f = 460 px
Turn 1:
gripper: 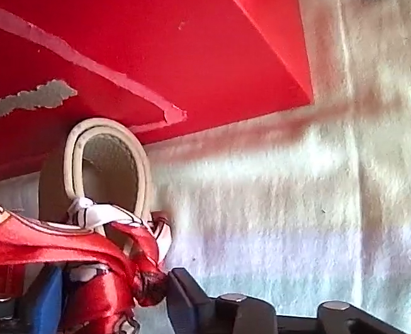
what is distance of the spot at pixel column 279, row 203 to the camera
It's about 16.1 cm away.
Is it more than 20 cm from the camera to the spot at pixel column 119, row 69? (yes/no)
no
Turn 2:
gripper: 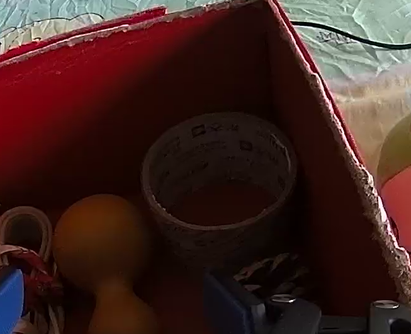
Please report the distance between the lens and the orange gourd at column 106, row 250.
It's roughly 23.5 cm from the lens.
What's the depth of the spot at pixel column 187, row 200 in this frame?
It's 29.5 cm away.
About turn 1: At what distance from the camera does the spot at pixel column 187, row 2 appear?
The depth is 11.5 cm.
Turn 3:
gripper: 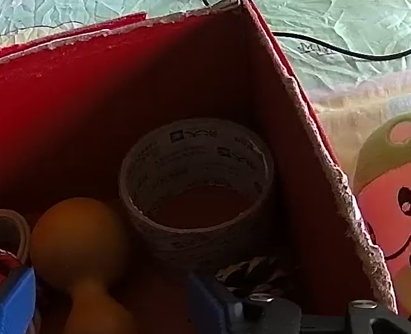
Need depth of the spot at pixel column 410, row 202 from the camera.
Around 21.3 cm.
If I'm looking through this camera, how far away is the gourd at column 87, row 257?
Roughly 23.3 cm.
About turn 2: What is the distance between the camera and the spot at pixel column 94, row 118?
Looks like 25.9 cm.
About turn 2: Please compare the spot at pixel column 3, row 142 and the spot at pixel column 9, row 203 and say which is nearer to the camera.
Should be the spot at pixel column 3, row 142.
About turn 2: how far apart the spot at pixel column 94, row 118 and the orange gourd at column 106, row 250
Estimated: 7.6 cm.
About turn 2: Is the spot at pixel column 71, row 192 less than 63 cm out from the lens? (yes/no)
yes
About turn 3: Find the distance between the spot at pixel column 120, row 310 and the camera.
Its depth is about 22.1 cm.
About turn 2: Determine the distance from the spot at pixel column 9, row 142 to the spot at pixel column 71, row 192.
About 5.8 cm apart.
